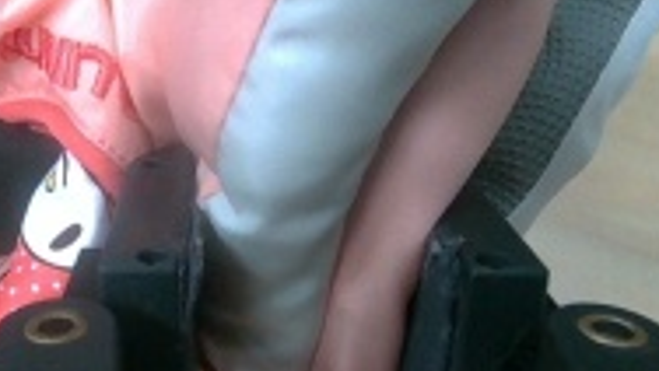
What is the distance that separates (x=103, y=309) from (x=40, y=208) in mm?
29

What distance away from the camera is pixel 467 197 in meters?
0.094

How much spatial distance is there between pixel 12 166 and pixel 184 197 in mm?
21

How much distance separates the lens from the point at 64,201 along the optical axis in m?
0.090

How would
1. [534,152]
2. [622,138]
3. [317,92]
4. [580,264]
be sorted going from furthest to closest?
[622,138], [580,264], [534,152], [317,92]

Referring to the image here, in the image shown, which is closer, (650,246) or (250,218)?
(250,218)

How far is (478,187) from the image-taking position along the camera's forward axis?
0.104 metres

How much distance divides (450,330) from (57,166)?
49 millimetres

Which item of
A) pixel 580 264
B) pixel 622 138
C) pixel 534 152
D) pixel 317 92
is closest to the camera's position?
pixel 317 92

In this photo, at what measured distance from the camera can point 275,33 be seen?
2.75 inches

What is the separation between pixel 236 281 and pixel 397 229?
18mm

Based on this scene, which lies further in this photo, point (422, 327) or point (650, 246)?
point (650, 246)

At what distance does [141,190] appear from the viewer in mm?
84

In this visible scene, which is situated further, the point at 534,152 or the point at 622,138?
the point at 622,138

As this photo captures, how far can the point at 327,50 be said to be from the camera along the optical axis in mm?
69

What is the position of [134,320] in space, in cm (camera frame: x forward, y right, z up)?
(7.1, -1.9, -1.3)

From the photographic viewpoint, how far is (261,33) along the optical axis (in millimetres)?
71

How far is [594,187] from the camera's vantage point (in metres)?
0.260

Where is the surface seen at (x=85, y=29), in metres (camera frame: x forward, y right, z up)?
(0.087, -0.029, 0.019)

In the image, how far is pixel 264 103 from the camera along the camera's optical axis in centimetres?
7.2

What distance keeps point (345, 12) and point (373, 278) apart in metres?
0.031

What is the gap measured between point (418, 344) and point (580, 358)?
0.068 feet

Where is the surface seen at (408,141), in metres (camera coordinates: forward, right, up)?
(0.083, 0.008, 0.005)
